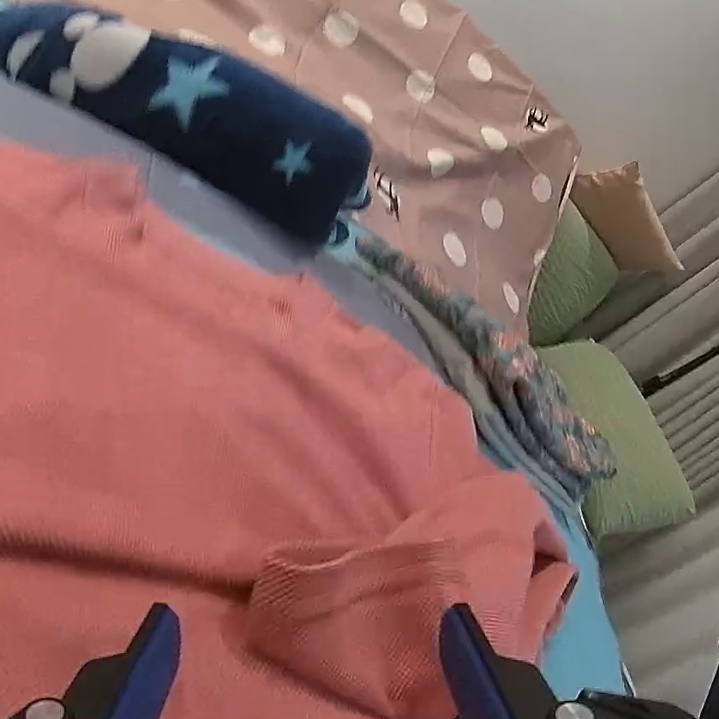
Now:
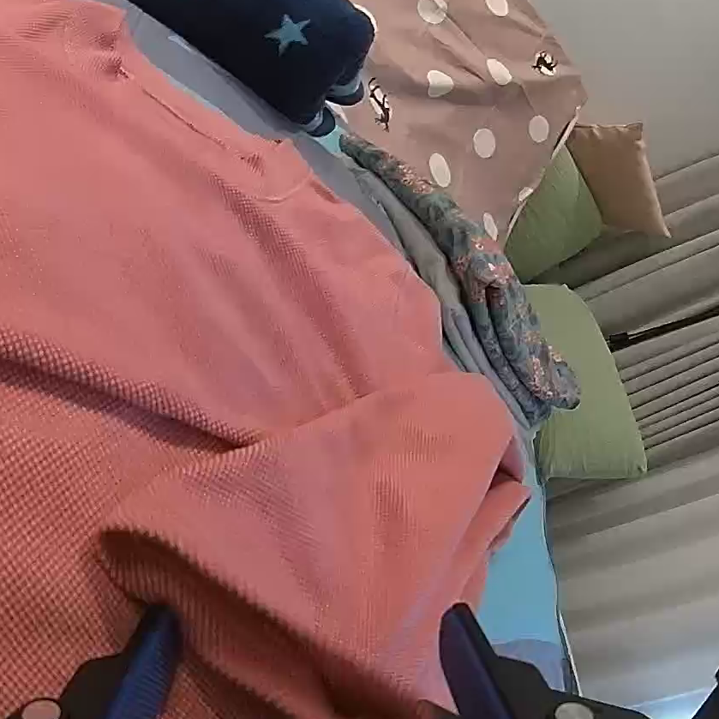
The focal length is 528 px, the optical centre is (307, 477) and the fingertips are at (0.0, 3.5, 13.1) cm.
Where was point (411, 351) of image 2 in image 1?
[448, 463]
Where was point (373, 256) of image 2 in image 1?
[403, 375]
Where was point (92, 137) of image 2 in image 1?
[126, 313]
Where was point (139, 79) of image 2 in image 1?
[162, 242]
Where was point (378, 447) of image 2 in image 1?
[425, 563]
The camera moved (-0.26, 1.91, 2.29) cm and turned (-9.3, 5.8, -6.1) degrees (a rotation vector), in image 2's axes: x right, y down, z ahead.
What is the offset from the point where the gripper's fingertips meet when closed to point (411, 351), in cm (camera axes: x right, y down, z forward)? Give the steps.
In image 1: (448, 463)
Lens distortion: too large to triangulate
Estimated depth: about 27.2 cm
Right of the camera: about 5.6 cm
Down from the camera: about -6.7 cm
Offset = (right, down, depth) - fingertips = (5.6, -6.7, 27.2) - (0.0, 3.5, 13.1) = (5.6, -10.2, 14.1) cm
Would closing now pinch that exact spot? no
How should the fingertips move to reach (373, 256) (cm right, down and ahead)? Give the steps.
In image 1: (403, 375)
Lens distortion: too large to triangulate
Estimated depth: about 27.0 cm
Right of the camera: about 3.6 cm
Down from the camera: about -12.1 cm
Offset = (right, down, depth) - fingertips = (3.6, -12.1, 27.0) - (0.0, 3.5, 13.1) = (3.6, -15.6, 13.9) cm
Would closing now pinch that exact spot? no
